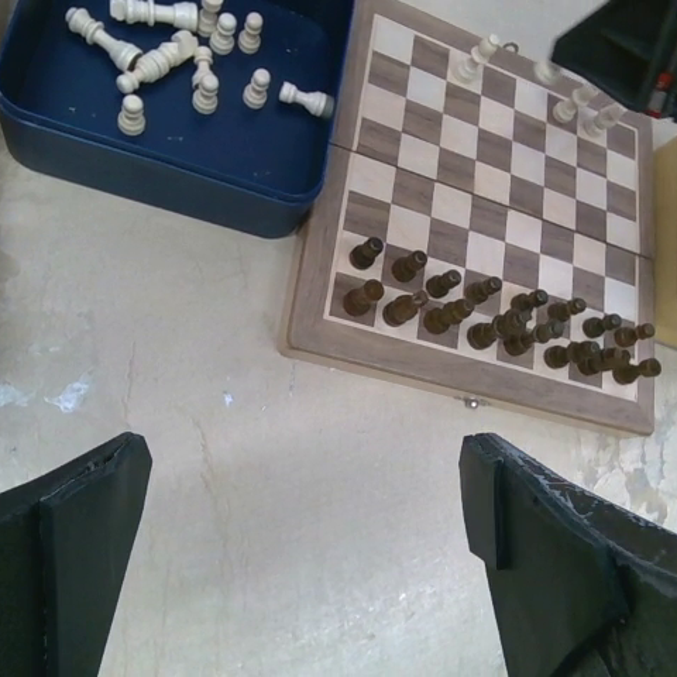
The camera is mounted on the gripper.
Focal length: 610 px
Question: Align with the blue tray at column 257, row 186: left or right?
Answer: left

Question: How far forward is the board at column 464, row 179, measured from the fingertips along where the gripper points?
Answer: roughly 30.4 centimeters

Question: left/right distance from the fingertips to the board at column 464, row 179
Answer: right: 9.6 centimeters

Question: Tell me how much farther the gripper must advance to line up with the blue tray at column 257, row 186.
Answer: roughly 22.0 centimeters

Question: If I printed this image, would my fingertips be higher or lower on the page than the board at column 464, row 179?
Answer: lower

